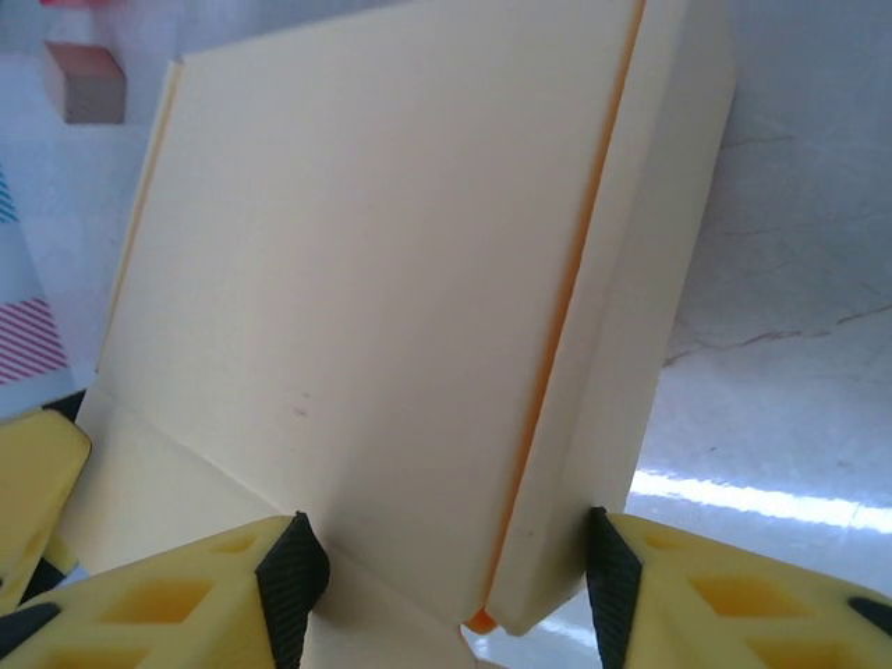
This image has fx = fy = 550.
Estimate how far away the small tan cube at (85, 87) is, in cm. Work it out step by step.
Physical span ≈ 4.0 cm
Endpoints: (85, 45), (85, 123)
Apparent span = 123 - 45 = 78 px
Depth = focal length · physical span / apparent span = 550 · 4.0 / 78 = 28.2 cm
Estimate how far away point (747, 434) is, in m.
0.12
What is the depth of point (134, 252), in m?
0.17
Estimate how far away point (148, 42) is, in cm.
26.8
